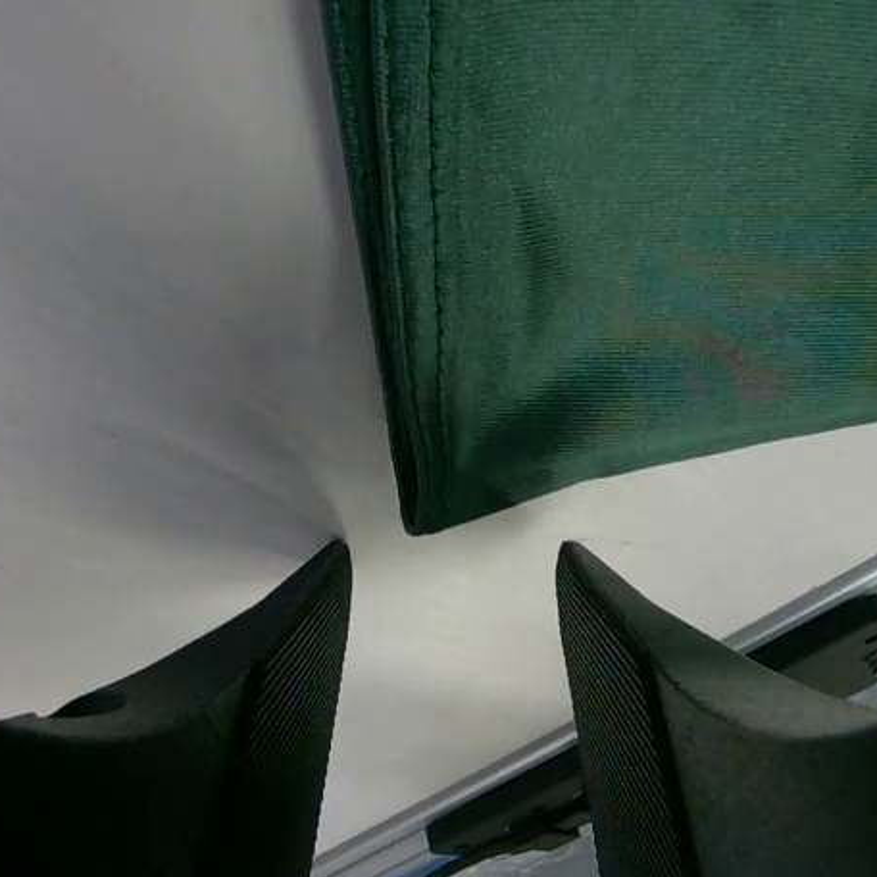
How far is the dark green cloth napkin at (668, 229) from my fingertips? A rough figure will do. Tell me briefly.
0.07 metres from the fingertips.

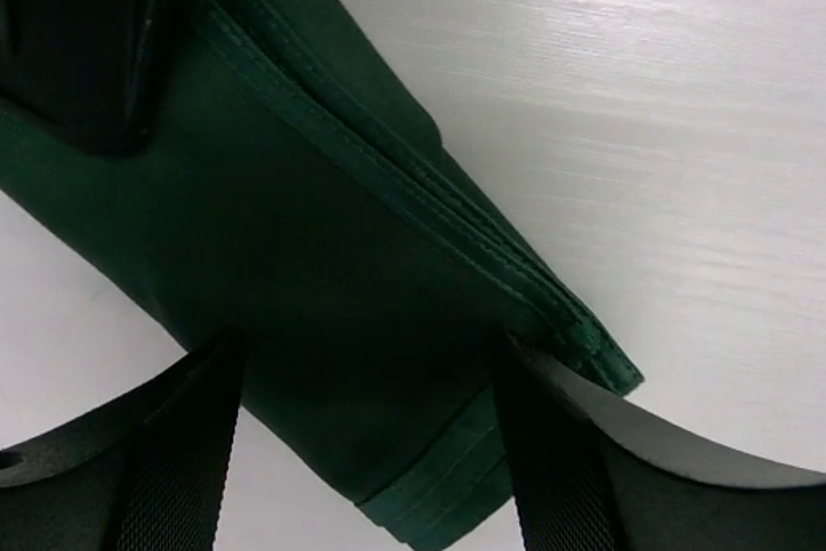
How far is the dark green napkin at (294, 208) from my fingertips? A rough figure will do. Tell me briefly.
0.04 metres from the fingertips.

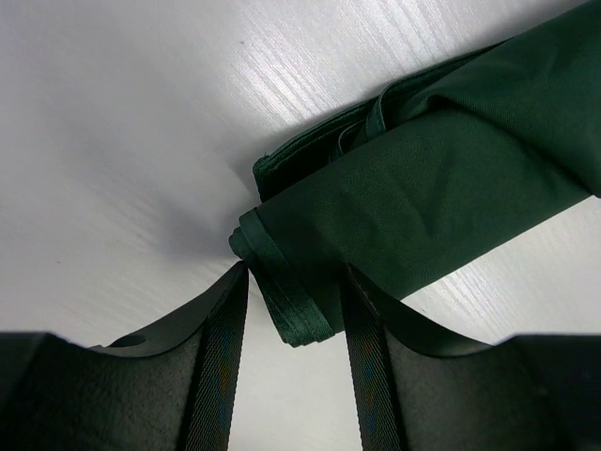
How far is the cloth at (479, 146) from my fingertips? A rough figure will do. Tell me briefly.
0.09 metres from the fingertips.

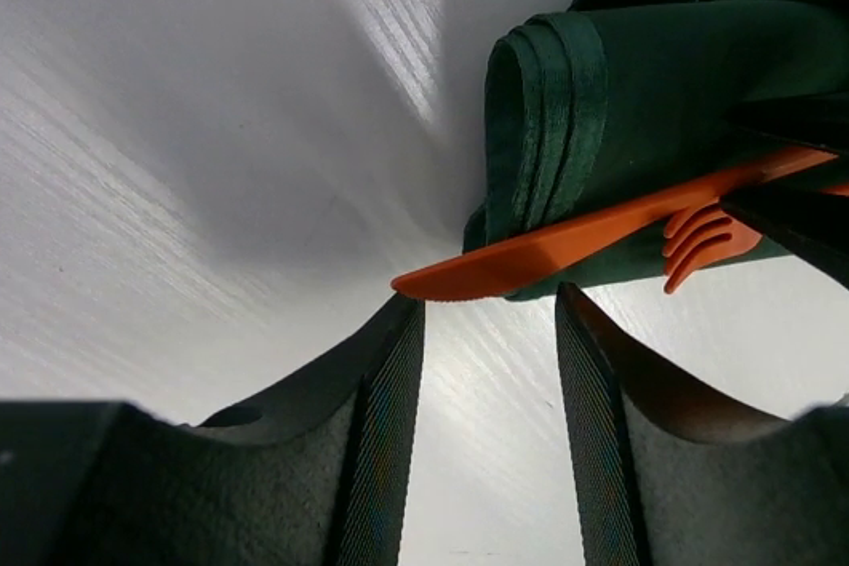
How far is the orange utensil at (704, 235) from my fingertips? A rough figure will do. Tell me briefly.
0.06 metres from the fingertips.

